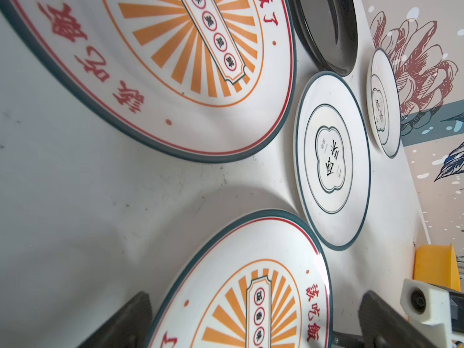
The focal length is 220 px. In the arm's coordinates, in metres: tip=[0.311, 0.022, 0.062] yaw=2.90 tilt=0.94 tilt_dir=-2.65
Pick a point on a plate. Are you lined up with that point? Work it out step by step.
Plate: at (332, 151)
Spot straight below the gripper: (200, 280)
Gap right in the picture ≈ 0.171 m
Gap up in the picture ≈ 0.095 m
Picture right, in the arm's axes = (cos(yaw), sin(yaw)) = (cos(2.90), sin(2.90)) = (-0.971, 0.239)
Picture up, in the arm's axes = (-sin(yaw), cos(yaw)) = (-0.239, -0.971)
Move = gap right × picture right + gap up × picture up = 0.171 × (-0.971, 0.239) + 0.095 × (-0.239, -0.971) = (-0.189, -0.051) m
New position = tip + move = (0.311, 0.022) + (-0.189, -0.051) = (0.122, -0.029) m
Distance to move = √((-0.189)² + (-0.051)²) = 0.196 m
Lined up (within 0.02 m)? 0.196 ≥ 0.02, so no
